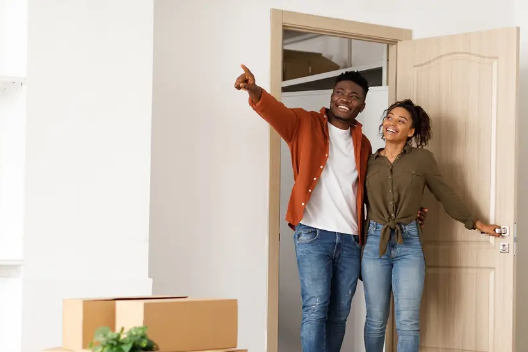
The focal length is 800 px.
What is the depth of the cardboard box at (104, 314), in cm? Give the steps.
Opposite edges: (62, 302), (185, 298)
Physical size ≈ 35.8 cm
Size in the image = √((185 - 62)² + (302 - 298)²) = 123 px
Distance from the camera = focal length × physical size / size in the image = 800 × 35.8 / 123 = 232.8 cm
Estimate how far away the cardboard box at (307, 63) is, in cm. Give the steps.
Opposite edges: (282, 65), (339, 66)
Physical size ≈ 38.1 cm
Size in the image = √((339 - 282)² + (66 - 65)²) = 57 px
Distance from the camera = focal length × physical size / size in the image = 800 × 38.1 / 57 = 534.7 cm
